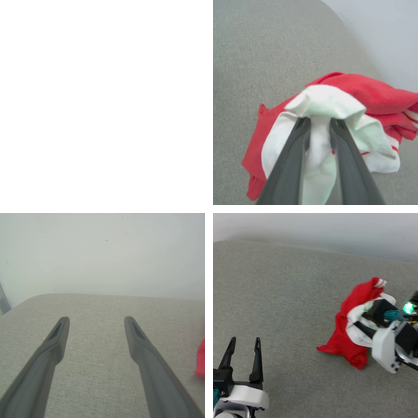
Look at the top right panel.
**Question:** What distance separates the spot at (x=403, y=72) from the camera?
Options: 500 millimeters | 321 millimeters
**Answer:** 500 millimeters

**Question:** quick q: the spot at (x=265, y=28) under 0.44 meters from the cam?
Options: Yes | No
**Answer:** Yes

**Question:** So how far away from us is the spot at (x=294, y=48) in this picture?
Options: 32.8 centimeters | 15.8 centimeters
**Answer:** 32.8 centimeters

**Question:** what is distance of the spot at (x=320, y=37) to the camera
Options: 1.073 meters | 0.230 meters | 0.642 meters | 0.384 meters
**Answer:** 0.384 meters

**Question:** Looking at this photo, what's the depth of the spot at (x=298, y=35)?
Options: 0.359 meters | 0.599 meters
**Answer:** 0.359 meters

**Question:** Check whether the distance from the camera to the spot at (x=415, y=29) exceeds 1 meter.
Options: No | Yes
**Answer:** No

